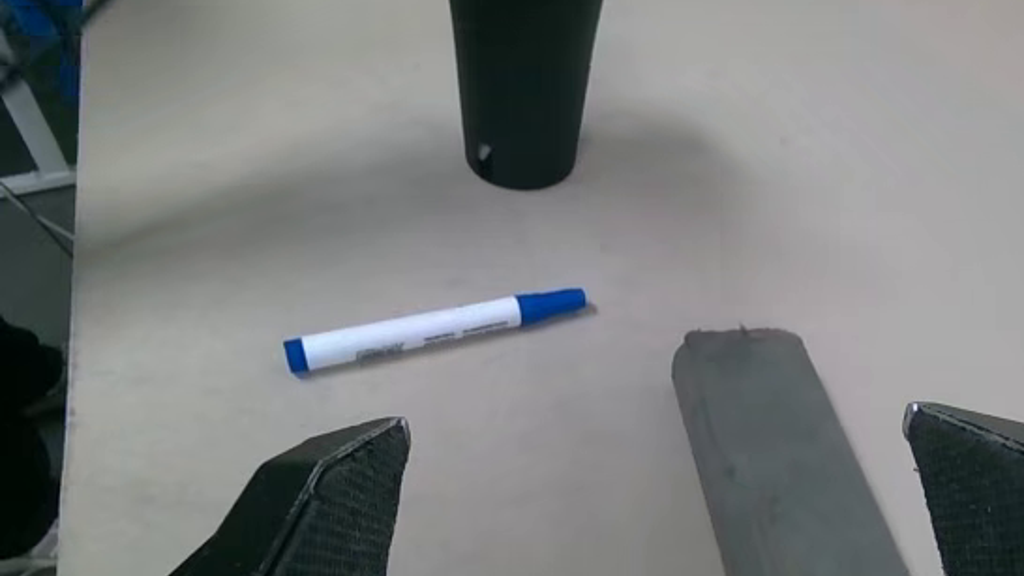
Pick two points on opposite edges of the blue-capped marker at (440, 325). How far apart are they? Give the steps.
True span ≈ 12.6 cm
Endpoints: (288, 358), (583, 295)
Apparent span = √((583 - 288)² + (358 - 295)²) = 302 px
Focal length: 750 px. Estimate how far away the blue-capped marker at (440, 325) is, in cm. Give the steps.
Depth = focal length × true span / apparent span = 750 × 12.6 / 302 = 31.3 cm
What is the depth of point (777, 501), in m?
0.252
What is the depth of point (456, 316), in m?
0.314
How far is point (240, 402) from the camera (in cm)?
29.0
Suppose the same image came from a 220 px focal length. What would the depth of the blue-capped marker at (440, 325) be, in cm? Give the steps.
Depth = focal length × true span / apparent span = 220 × 12.6 / 302 = 9.2 cm
